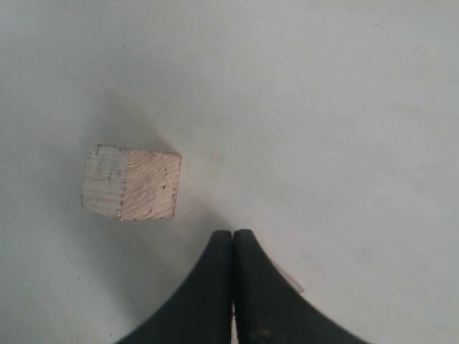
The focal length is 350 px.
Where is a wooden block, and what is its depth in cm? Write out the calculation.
Pixel: (130, 184)
Endpoints: (84, 178), (176, 190)
Size in the image = √((176 - 84)² + (190 - 178)²) = 93 px
True size ≈ 6.9 cm
Depth = focal length × true size / size in the image = 350 × 6.9 / 93 = 26.0 cm
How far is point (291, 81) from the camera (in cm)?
22.4
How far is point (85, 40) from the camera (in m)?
0.39
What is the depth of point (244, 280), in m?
0.09
